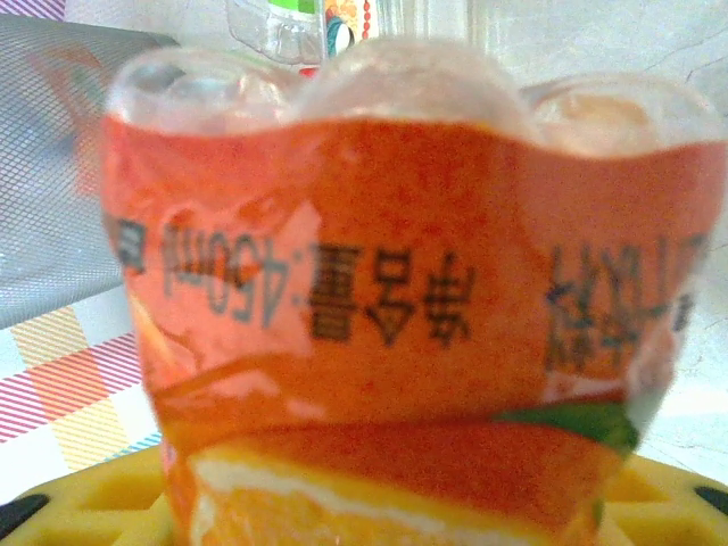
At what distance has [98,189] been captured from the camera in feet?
1.077

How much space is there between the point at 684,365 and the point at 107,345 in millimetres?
800

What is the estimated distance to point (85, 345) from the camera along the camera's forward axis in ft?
2.395

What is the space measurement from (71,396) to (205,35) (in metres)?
0.614

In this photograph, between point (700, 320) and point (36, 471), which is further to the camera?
point (36, 471)

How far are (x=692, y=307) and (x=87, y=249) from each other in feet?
1.201

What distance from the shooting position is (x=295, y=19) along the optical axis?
20.4 cm

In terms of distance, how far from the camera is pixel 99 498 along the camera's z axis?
0.065m

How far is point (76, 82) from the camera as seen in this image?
314mm

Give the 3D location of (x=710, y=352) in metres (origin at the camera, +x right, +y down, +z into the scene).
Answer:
(0.133, 0.029, 0.168)

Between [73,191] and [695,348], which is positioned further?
[73,191]

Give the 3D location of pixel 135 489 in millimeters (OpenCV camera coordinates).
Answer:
(-35, 34, 70)

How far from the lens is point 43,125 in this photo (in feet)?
0.978

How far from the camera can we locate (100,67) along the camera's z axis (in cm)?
32.6

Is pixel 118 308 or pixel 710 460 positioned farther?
pixel 118 308

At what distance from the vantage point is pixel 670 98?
0.498ft

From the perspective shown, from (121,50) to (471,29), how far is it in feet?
0.915
